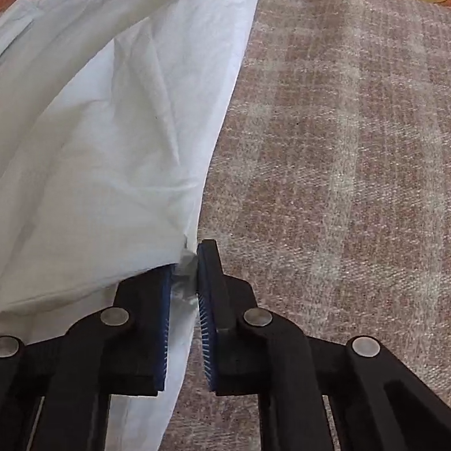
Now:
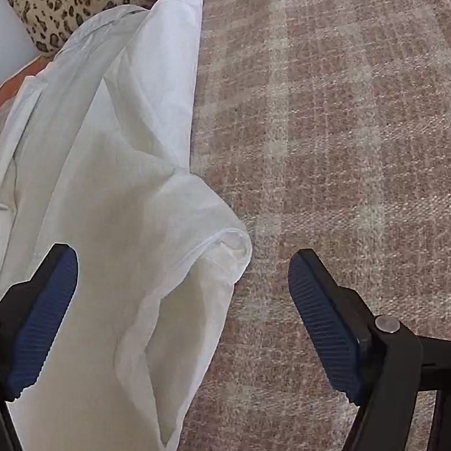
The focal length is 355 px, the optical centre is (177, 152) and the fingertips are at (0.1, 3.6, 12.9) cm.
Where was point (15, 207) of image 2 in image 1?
out of view
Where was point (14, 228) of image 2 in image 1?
out of view
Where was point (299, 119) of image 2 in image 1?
[368, 159]
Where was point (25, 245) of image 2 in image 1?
out of view
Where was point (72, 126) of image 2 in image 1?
[62, 72]
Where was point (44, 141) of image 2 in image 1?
[24, 76]
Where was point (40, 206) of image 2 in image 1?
[2, 154]
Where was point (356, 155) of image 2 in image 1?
[422, 217]
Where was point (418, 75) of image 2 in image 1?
out of view
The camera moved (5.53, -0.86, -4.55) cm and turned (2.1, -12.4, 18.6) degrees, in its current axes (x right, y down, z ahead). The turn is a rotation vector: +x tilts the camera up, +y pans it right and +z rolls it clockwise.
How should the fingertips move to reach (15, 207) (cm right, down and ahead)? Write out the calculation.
In image 1: out of view, so can't triangulate
Estimated depth ~ 29.1 cm
Right of the camera ~ -14.4 cm
Down from the camera ~ 4.9 cm
Offset = (right, down, depth) - fingertips = (-14.4, 4.9, 29.1) - (0.1, 3.6, 12.9) = (-14.5, 1.3, 16.2) cm
Is that point where the fingertips would close? no
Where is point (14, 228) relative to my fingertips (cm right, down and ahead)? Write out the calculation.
In image 1: out of view, so can't triangulate
Estimated depth ~ 27.0 cm
Right of the camera ~ -13.6 cm
Down from the camera ~ 6.4 cm
Offset = (right, down, depth) - fingertips = (-13.6, 6.4, 27.0) - (0.1, 3.6, 12.9) = (-13.7, 2.8, 14.1) cm
Is that point where the fingertips would close? no
